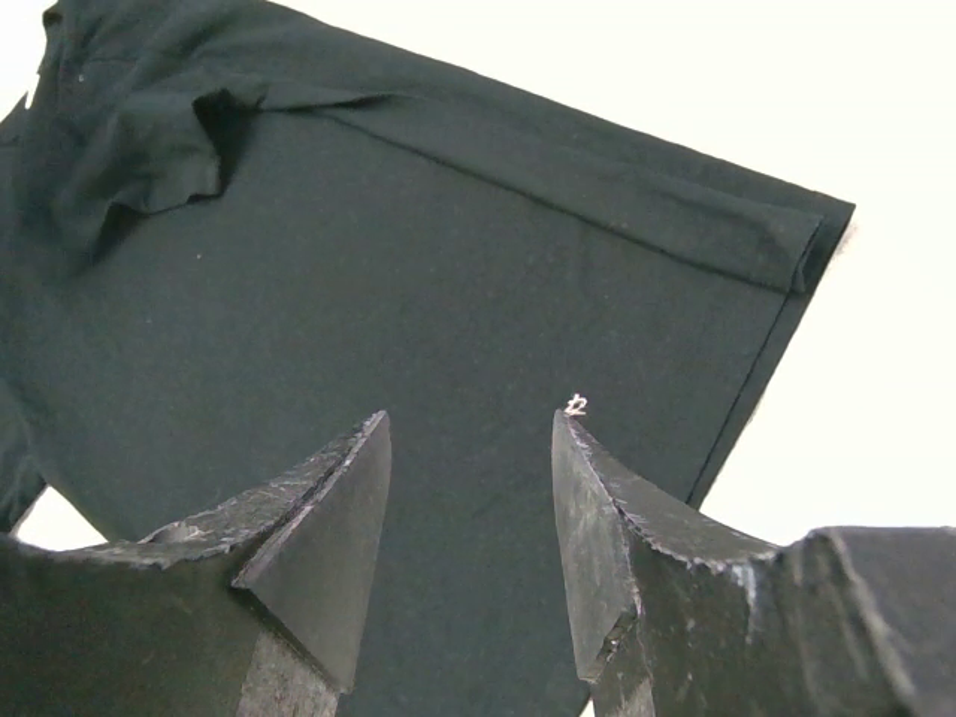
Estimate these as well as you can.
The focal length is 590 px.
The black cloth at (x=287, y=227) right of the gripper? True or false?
false
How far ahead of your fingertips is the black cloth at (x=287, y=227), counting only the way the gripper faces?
~266mm
